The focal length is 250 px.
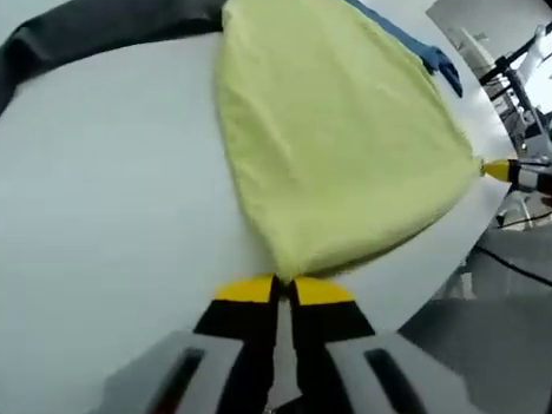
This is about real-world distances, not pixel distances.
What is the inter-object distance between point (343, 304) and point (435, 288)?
0.16 meters

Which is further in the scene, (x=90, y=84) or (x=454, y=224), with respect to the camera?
(x=454, y=224)

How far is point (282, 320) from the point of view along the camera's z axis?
13.5cm

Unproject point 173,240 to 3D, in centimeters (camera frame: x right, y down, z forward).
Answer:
(-5.5, 1.9, 12.6)

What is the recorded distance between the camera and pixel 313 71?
198 mm

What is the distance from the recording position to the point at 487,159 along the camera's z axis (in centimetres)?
33.6

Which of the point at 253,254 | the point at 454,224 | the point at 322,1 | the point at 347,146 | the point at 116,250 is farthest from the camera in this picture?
the point at 322,1

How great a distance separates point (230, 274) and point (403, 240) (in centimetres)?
14.1

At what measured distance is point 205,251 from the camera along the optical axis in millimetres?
131

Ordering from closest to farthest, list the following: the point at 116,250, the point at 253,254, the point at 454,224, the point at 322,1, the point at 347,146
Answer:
the point at 116,250
the point at 253,254
the point at 347,146
the point at 454,224
the point at 322,1

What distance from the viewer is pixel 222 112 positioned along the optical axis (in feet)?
0.51

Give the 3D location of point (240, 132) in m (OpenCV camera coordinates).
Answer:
(-0.024, -0.048, 0.155)

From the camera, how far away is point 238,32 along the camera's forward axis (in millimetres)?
175

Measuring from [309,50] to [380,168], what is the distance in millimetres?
133

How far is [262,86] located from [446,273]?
0.786 feet

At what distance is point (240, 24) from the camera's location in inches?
7.00

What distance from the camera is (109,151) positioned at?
122mm

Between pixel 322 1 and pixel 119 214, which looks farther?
pixel 322 1

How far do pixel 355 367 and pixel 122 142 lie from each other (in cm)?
15.7

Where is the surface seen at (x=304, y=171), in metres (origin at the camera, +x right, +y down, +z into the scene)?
(0.019, -0.023, 0.163)

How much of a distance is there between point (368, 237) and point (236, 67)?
0.504 ft

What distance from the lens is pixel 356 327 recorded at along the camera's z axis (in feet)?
0.25

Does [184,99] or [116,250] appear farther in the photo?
[184,99]
